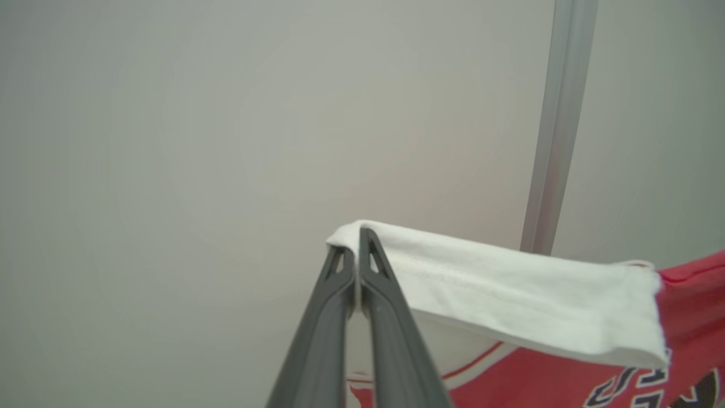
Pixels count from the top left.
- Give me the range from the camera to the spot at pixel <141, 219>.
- I'd say 0.265 m.
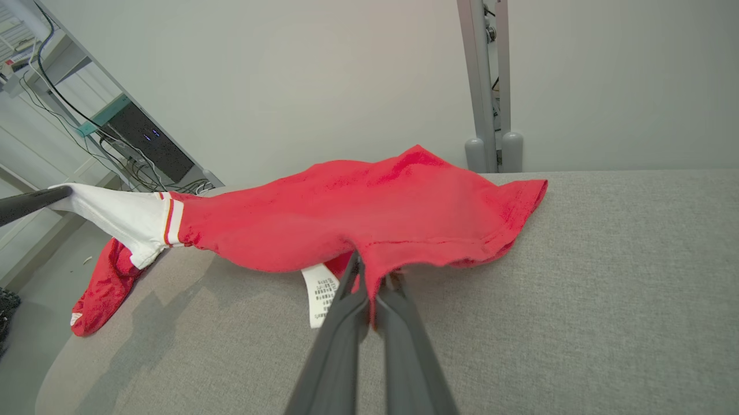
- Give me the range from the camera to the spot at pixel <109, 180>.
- I'd say 2.015 m.
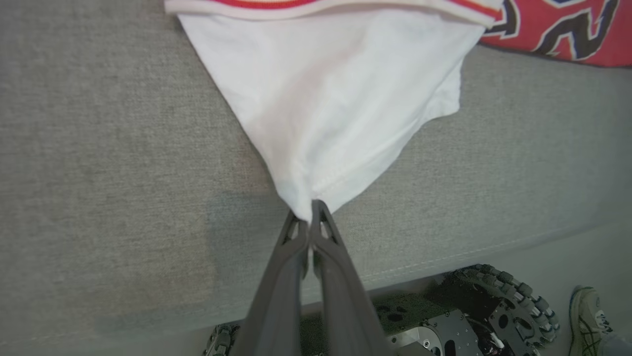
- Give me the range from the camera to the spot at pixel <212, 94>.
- I'd say 0.111 m.
